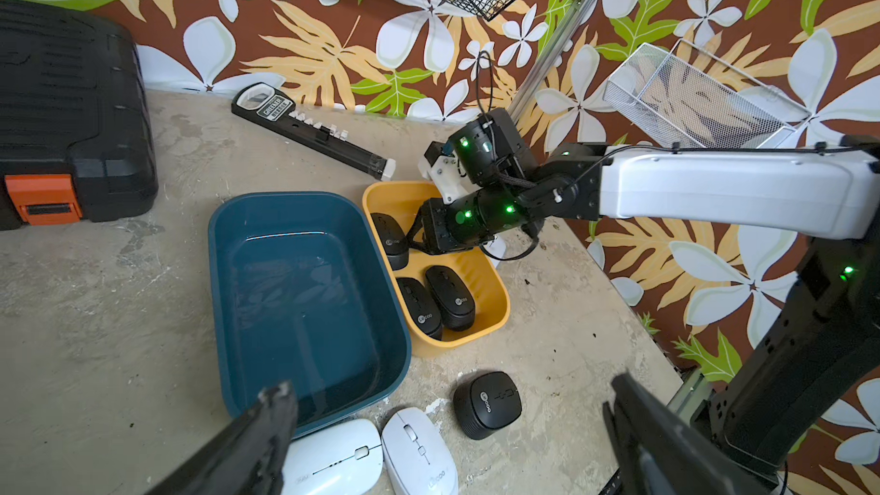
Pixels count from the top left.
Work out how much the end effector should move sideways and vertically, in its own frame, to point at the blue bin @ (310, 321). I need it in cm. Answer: Left: 17.1 centimeters, down: 18.2 centimeters.
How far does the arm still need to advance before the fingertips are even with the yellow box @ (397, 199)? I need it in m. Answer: Approximately 0.412 meters.
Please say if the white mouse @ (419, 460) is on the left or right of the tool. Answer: Left.
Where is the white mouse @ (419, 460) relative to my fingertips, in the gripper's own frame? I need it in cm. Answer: Left: 3.9 centimeters, down: 25.2 centimeters, forward: 11.7 centimeters.
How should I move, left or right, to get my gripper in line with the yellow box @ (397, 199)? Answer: Left.
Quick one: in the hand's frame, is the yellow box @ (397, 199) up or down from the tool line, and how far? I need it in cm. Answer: Down: 12.6 centimeters.
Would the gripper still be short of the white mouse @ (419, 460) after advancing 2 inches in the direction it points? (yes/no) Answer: Yes.
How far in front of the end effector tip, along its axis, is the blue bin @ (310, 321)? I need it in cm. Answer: Approximately 21.7 centimeters.
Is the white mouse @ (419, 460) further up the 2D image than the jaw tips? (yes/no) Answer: No.
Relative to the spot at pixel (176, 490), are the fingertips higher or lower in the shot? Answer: Higher.
